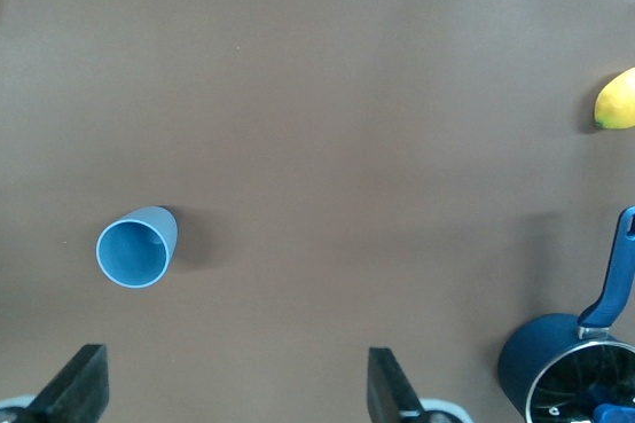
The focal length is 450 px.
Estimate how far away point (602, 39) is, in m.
0.524
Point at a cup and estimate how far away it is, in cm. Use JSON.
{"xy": [134, 251], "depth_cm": 53.7}
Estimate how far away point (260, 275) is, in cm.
58.9
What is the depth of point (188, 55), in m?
0.527
